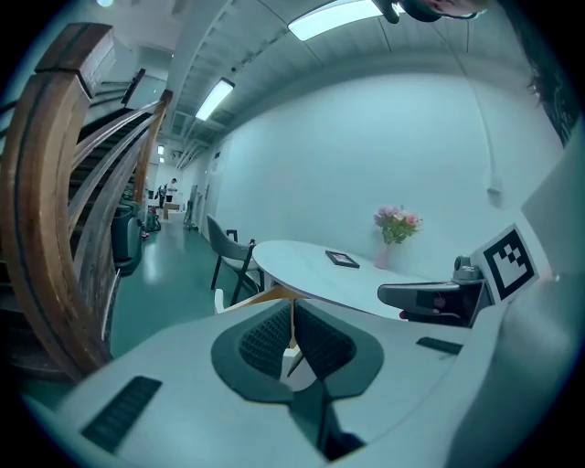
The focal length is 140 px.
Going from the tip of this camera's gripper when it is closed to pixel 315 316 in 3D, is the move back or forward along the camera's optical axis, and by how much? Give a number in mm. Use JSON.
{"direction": "back", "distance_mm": 27}

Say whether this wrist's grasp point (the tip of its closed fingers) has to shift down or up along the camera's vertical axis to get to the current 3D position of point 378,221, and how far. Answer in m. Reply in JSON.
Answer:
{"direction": "up", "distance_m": 0.100}

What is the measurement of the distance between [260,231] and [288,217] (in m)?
0.416

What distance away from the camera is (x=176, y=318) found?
81.8 centimetres

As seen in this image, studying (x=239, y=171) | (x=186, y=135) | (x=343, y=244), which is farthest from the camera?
(x=186, y=135)

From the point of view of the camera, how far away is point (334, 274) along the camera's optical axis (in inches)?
17.82

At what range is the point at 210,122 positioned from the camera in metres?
2.155

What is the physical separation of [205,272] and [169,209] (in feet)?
9.055

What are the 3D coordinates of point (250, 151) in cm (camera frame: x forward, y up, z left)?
(171.3, 109.5, 55.5)

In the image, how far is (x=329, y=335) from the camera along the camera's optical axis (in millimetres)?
70

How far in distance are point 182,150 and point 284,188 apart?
13.569 feet

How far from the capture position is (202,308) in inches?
40.41

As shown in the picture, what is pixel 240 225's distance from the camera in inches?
69.23

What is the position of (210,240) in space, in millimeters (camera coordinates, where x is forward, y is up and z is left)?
(1001, -82, 636)

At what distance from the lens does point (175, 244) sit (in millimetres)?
2179

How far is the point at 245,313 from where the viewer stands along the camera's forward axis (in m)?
0.083

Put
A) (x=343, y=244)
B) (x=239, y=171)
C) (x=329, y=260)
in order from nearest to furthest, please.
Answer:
1. (x=329, y=260)
2. (x=343, y=244)
3. (x=239, y=171)

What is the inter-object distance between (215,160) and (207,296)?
2870 mm

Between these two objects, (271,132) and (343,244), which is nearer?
(343,244)

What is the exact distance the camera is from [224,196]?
2.188m

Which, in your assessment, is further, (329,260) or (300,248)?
(300,248)

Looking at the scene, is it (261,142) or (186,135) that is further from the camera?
(186,135)

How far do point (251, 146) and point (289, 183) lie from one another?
1.024 m

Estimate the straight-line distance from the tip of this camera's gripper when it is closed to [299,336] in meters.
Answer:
0.035

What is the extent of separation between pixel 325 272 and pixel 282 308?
39.1cm

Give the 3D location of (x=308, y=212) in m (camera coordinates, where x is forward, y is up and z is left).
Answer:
(1.080, 0.143, -0.136)

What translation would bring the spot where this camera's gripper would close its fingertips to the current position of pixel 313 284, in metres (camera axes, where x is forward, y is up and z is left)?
(0.249, -0.094, -0.051)
